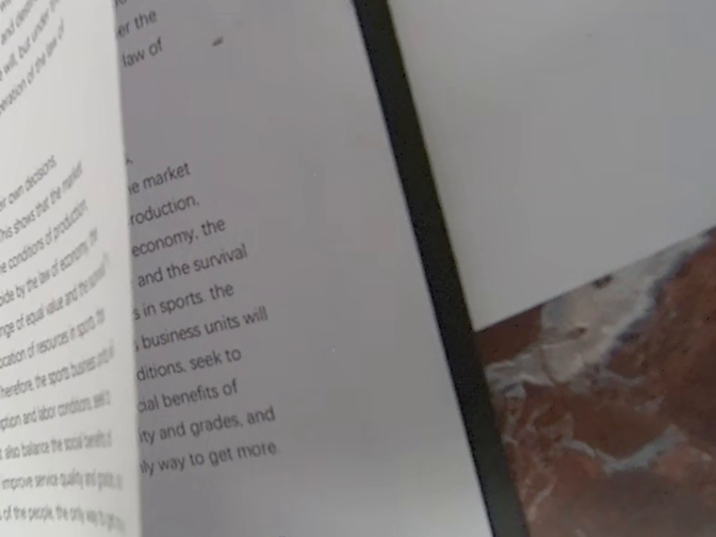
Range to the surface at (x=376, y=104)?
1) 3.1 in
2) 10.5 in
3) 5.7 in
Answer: 3
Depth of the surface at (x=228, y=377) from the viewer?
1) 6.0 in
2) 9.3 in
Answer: 1
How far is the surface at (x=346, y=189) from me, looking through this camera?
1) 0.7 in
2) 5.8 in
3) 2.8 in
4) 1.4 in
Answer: 2
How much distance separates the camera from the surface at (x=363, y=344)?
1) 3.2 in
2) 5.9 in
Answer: 2
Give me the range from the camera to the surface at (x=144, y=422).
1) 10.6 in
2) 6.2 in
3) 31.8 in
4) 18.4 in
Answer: 2
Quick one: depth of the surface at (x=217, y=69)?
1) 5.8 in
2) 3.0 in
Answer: 1
